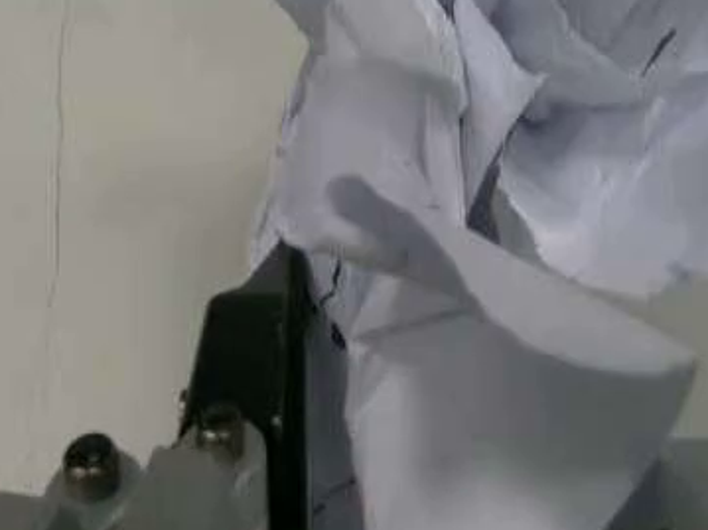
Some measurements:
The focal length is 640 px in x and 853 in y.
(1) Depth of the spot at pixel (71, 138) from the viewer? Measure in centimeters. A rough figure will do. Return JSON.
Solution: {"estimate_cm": 18}
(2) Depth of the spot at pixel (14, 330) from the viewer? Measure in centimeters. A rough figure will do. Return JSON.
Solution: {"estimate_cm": 15}
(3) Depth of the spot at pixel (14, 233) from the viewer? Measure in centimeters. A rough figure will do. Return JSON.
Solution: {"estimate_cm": 17}
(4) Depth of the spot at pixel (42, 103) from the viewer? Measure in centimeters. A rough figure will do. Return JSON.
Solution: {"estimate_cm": 19}
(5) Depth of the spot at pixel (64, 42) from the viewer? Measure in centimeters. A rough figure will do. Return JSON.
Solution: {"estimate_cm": 20}
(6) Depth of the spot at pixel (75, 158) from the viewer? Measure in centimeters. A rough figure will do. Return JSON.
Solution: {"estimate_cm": 17}
